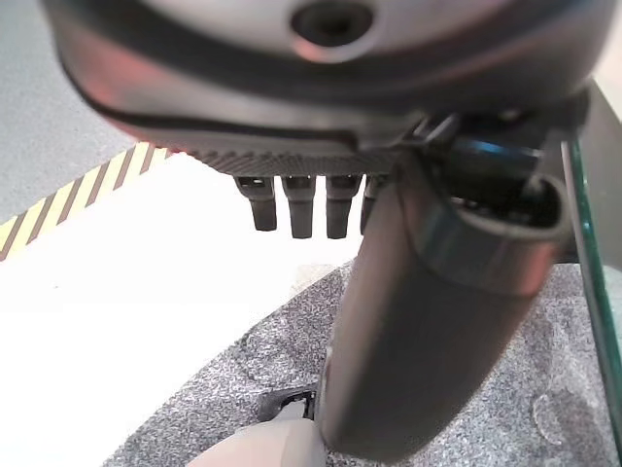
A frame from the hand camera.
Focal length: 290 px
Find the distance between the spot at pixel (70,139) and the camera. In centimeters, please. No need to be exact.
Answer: Its depth is about 62 cm.
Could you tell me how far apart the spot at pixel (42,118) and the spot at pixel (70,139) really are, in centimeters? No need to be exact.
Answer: 10 cm or so.
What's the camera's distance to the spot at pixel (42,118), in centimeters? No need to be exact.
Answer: 63 cm.
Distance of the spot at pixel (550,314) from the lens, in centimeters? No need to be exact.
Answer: Looks like 48 cm.
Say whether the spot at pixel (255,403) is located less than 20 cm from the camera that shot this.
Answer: no
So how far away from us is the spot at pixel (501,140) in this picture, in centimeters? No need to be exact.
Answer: Depth: 5 cm.
